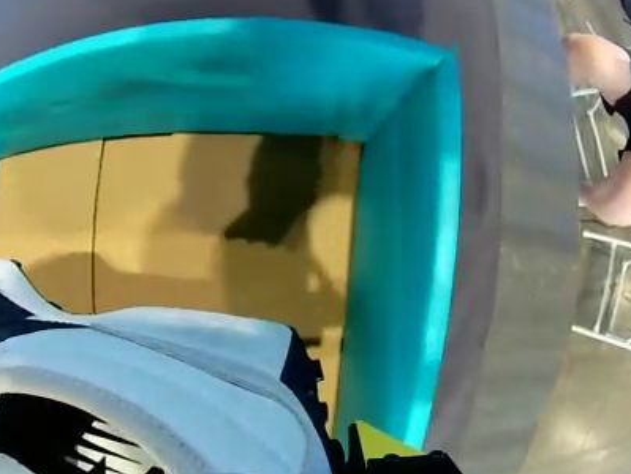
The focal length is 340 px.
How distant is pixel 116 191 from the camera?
23.2 cm

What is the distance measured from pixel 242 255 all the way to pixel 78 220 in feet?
0.484

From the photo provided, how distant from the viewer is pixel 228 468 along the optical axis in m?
0.058

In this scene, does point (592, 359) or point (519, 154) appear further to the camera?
point (592, 359)

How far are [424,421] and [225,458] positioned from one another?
91 mm

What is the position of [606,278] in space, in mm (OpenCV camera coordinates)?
(1340, 120, 1105)

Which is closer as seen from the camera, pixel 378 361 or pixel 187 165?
pixel 378 361

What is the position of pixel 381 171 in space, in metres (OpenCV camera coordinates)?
(0.039, -0.040, 0.197)

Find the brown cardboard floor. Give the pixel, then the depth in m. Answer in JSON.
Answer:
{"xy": [184, 209], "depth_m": 0.238}

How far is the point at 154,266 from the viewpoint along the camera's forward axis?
0.235 meters

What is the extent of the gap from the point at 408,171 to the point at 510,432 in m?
0.315

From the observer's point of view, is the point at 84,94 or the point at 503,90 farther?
the point at 503,90

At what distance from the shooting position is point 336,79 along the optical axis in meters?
0.151

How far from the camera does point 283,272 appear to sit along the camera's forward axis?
0.805 ft

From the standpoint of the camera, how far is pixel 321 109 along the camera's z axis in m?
0.195

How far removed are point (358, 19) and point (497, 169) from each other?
7.25 inches

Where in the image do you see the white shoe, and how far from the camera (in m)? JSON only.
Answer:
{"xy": [138, 383], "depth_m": 0.068}

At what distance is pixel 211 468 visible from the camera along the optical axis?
0.187 feet

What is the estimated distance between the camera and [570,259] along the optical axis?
279mm
